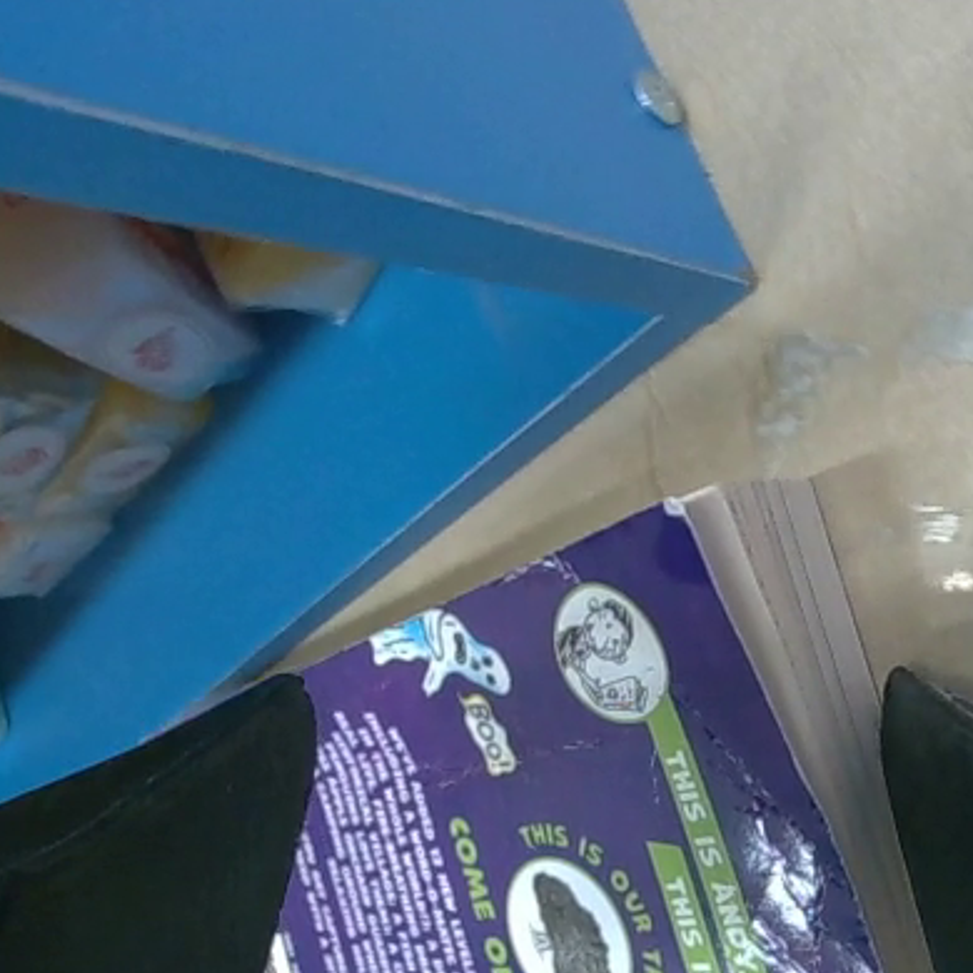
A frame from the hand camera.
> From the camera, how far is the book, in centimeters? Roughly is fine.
18
